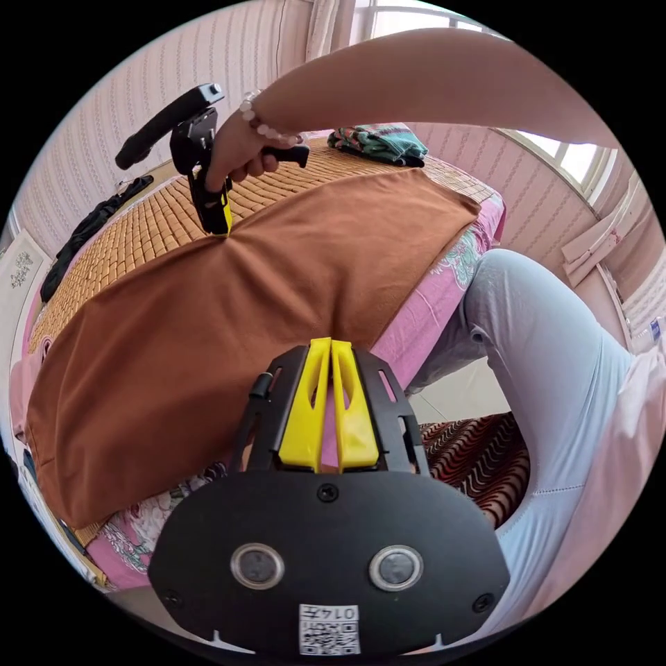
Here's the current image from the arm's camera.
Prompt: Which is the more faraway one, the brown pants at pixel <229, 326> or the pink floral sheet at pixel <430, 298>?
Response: pink floral sheet

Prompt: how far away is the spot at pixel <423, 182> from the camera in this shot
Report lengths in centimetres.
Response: 37.5

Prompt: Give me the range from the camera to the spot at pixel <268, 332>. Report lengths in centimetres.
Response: 18.0

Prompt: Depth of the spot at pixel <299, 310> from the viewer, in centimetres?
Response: 19.4

